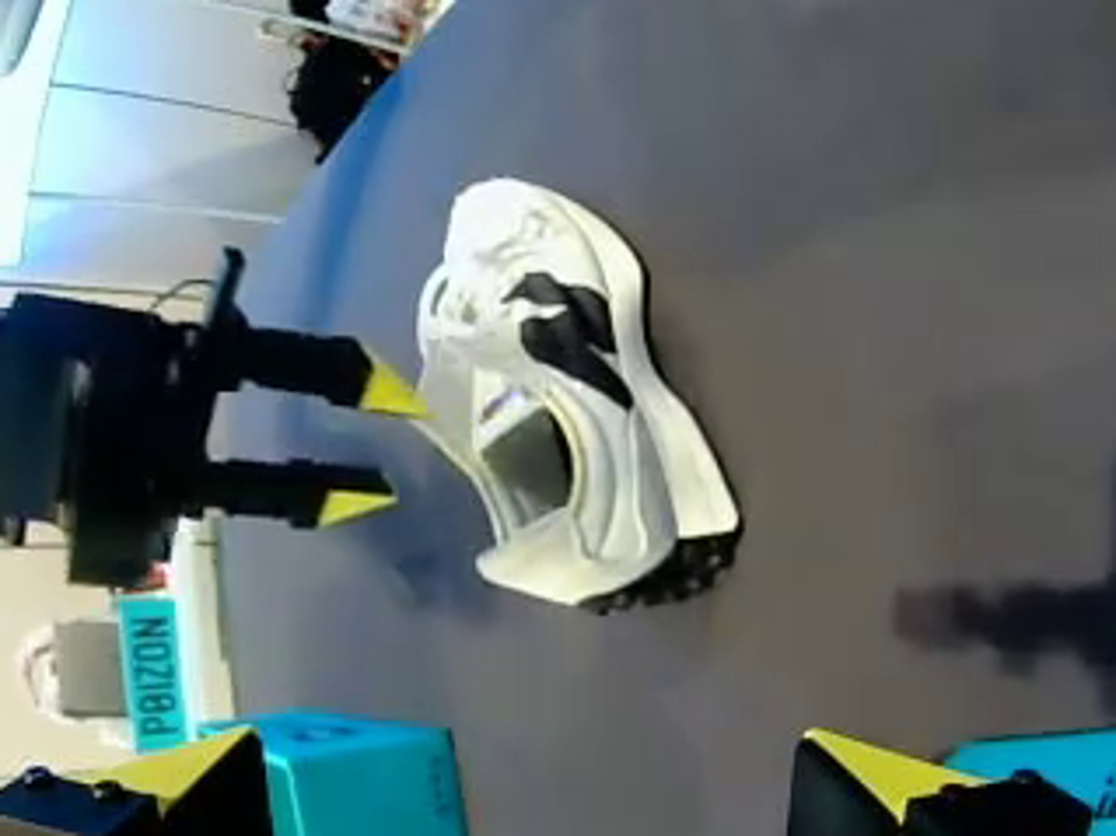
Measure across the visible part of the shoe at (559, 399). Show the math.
Real size ≈ 12.1 cm
Opposite edges: (438, 447), (653, 362)
Size in pixels = √((653 − 438)² + (447 − 362)²) = 231 px
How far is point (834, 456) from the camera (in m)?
0.319
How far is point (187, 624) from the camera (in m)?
1.737
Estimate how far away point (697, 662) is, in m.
0.379
